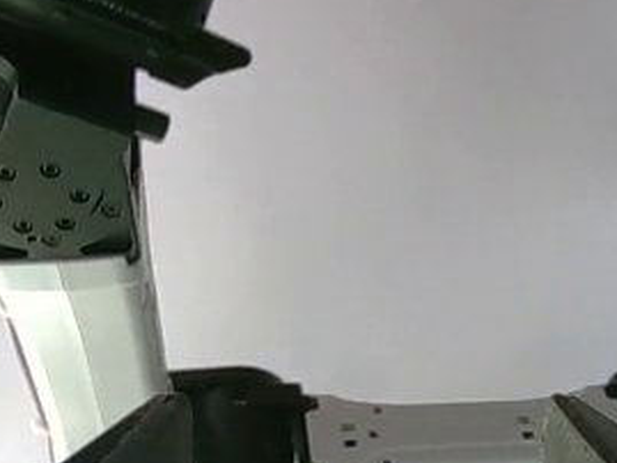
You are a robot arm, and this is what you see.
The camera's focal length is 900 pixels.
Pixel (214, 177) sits 81.9 cm from the camera.
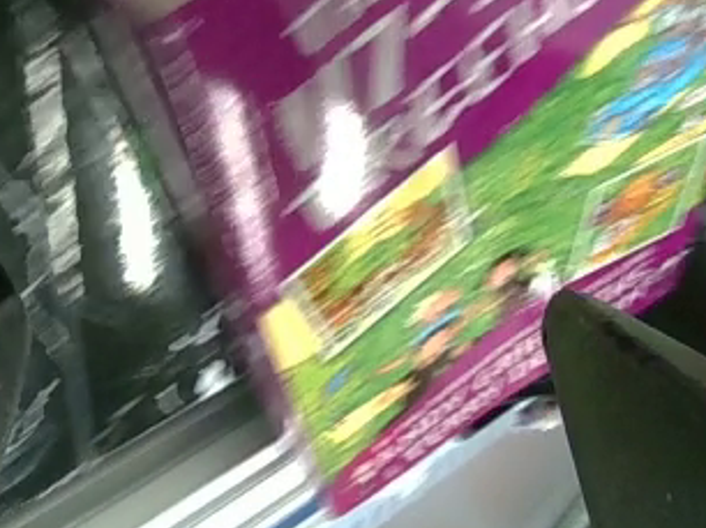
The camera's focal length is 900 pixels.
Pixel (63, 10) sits 11.8 cm from the camera.
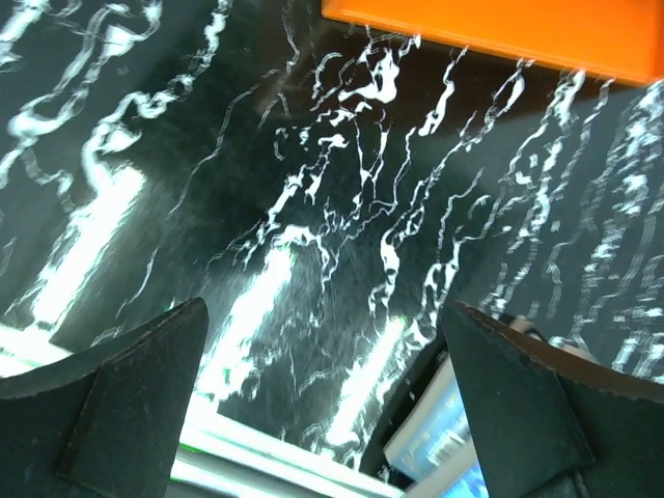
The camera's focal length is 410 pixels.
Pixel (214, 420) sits 30.7 cm from the camera.
